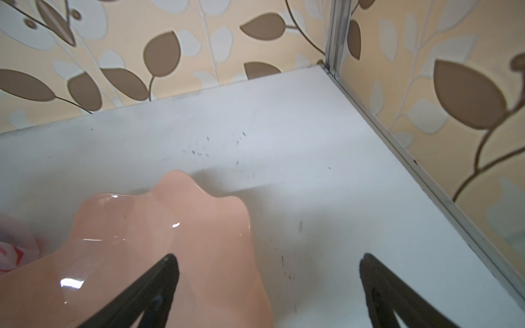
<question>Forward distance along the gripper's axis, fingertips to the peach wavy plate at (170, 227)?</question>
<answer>12.0 centimeters from the fingertips.</answer>
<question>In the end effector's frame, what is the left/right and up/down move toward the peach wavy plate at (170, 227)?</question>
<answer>Shift 13.0 centimeters to the left and 9.6 centimeters down.</answer>
